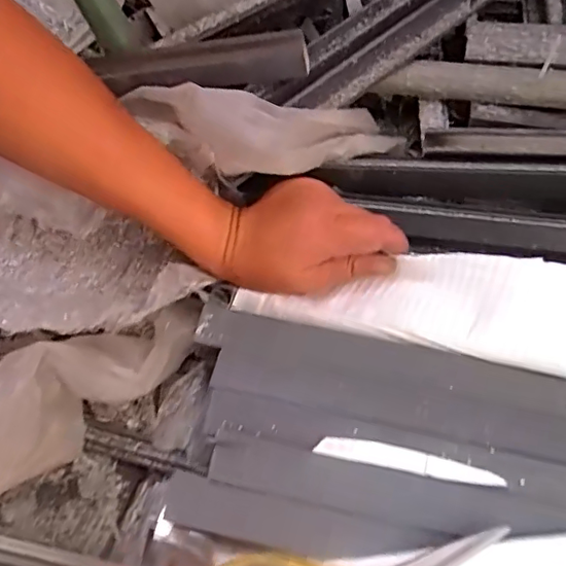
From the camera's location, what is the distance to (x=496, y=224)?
409mm

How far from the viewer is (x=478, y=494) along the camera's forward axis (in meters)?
0.31

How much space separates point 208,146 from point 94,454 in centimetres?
22.4

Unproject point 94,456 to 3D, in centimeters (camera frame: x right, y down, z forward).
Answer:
(-12.9, 11.8, 41.7)

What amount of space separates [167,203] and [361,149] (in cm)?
15.8

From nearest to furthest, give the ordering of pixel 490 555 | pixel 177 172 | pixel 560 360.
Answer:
1. pixel 490 555
2. pixel 560 360
3. pixel 177 172

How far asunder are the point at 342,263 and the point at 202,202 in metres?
0.10

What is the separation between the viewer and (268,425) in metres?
0.33

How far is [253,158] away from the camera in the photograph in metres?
0.40

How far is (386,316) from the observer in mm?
375

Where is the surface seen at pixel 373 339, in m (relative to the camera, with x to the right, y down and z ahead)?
(0.056, 0.034, 0.365)

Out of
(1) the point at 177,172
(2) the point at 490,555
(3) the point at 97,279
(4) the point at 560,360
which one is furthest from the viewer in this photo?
(3) the point at 97,279

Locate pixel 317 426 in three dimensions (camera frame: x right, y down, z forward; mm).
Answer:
(20, 79, 330)

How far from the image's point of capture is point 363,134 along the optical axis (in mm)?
443

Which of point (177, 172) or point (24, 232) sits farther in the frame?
point (24, 232)

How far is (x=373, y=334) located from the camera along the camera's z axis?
1.210 feet

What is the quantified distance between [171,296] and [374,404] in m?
0.15

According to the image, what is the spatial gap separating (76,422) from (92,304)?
81mm

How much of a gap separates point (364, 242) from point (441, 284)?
2.21 inches

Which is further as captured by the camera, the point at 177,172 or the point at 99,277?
the point at 99,277

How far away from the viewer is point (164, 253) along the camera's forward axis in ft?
1.45

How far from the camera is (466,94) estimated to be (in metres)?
0.44
